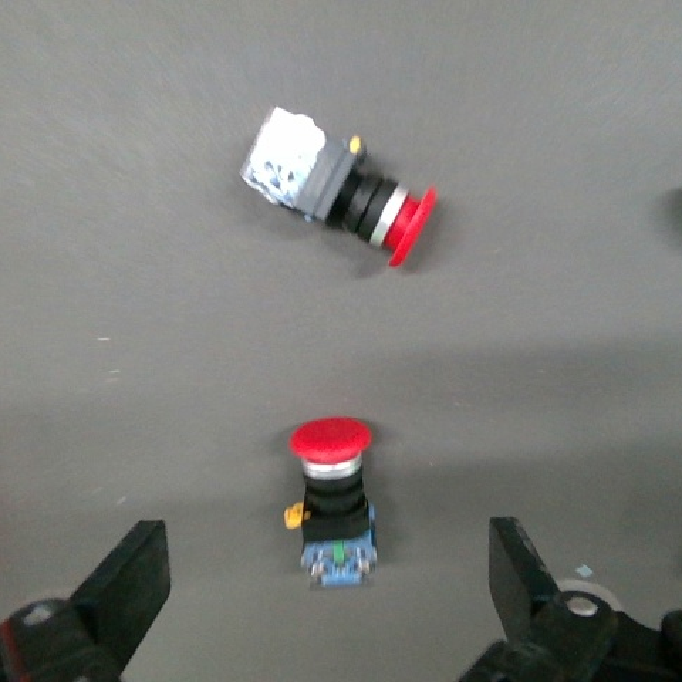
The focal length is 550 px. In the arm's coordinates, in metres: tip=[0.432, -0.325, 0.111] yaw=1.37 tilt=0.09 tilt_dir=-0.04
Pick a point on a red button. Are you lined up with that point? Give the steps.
Red button: at (333, 490)
Going straight down, the gripper lands at: (339, 450)
Offset right in the picture ≈ -0.004 m
Offset up in the picture ≈ -0.021 m
Picture right, in the arm's axes = (cos(yaw), sin(yaw)) = (cos(1.37), sin(1.37)) = (0.199, 0.980)
Picture up, in the arm's axes = (-sin(yaw), cos(yaw)) = (-0.980, 0.199)
Move = offset right × picture right + offset up × picture up = -0.004 × (0.199, 0.980) + (-0.021) × (-0.980, 0.199) = (0.020, -0.008) m
Target = tip + move = (0.432, -0.325) + (0.020, -0.008) = (0.452, -0.333) m
Distance to move = √(0.020² + (-0.008)²) = 0.022 m
Lined up (within 0.02 m)? 0.022 ≥ 0.02, so no
